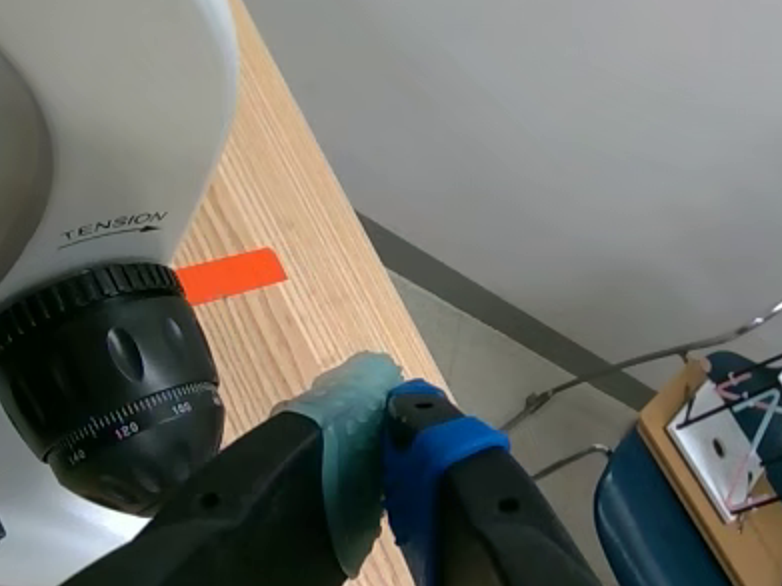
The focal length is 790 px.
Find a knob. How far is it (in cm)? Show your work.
Position in the image: (103, 387)
Endpoints: (19, 432), (210, 350)
Apparent size = sqrt((210 - 19)**2 + (432 - 350)**2) = 208 px
Real size ~ 5.2 cm
Depth = focal length * real size / apparent size = 790 * 5.2 / 208 = 19.8 cm
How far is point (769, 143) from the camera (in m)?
1.114
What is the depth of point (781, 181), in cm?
116.8
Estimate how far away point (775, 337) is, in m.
1.365
